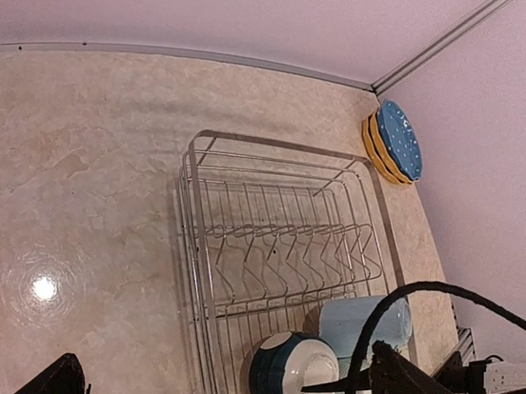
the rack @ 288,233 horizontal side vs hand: right
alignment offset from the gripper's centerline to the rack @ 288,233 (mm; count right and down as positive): 100, 168
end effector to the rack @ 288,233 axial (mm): 366
